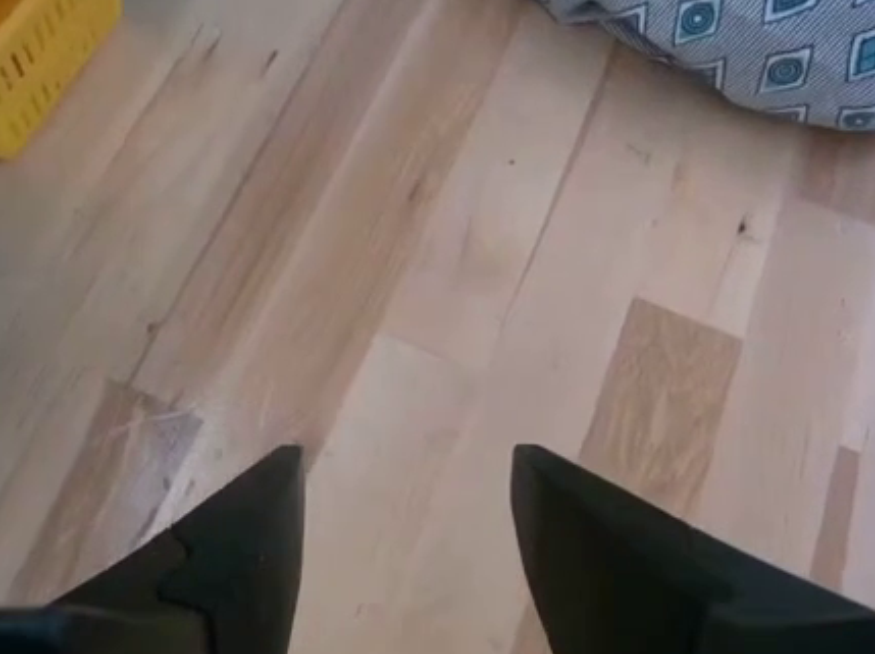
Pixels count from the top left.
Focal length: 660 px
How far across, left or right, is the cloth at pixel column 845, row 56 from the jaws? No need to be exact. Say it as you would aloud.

seventeen centimetres to the right

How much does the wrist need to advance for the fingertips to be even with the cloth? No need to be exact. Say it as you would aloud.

eighteen centimetres

